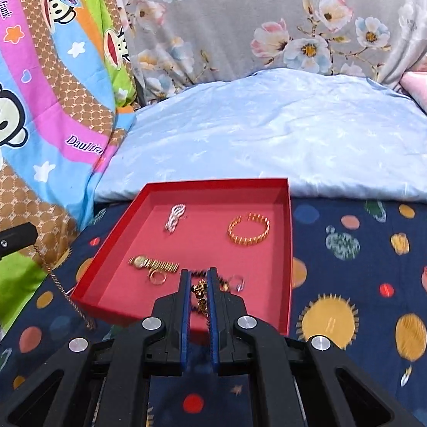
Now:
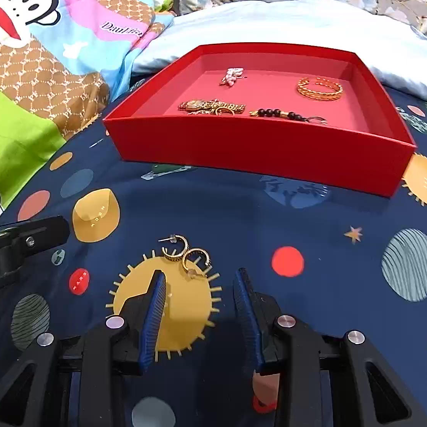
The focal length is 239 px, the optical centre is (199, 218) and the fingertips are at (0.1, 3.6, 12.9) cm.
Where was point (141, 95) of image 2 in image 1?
[98, 260]
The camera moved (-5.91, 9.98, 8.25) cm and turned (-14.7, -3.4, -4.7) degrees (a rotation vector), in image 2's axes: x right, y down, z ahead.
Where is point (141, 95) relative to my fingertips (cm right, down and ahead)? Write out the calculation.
In image 1: (98, 260)
Lens distortion: too large to triangulate
Depth ≈ 21.8 cm
Right of the camera ≈ -6.0 cm
Down from the camera ≈ -12.8 cm
Offset = (right, down, depth) - fingertips = (-6.0, -12.8, 21.8) - (0.1, 3.6, 12.9) = (-6.1, -16.4, 8.9) cm
Between the fingers? no
